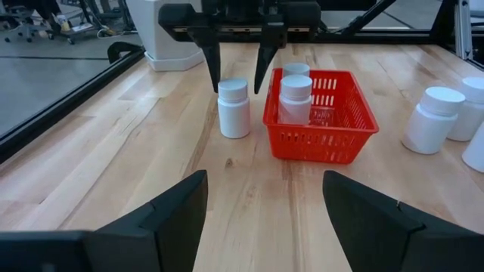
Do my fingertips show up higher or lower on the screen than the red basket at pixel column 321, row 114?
lower

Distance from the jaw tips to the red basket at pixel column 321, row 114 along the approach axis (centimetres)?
approx. 25.0 centimetres

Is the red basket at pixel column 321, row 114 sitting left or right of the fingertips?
right

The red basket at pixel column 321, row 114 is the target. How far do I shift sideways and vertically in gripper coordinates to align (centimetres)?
10.1 centimetres right; 3.4 centimetres down

